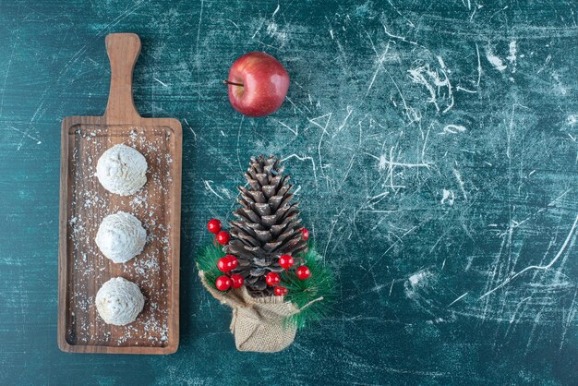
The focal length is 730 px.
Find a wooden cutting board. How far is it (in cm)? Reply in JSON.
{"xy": [102, 202], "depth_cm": 86.2}
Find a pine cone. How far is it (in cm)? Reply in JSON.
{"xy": [265, 225], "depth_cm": 75.5}
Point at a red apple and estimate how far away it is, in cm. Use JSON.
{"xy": [257, 84], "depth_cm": 81.2}
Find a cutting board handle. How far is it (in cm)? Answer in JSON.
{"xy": [122, 77], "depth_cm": 85.6}
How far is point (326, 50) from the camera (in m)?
0.86
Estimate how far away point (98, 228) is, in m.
0.86
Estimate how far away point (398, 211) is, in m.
0.87
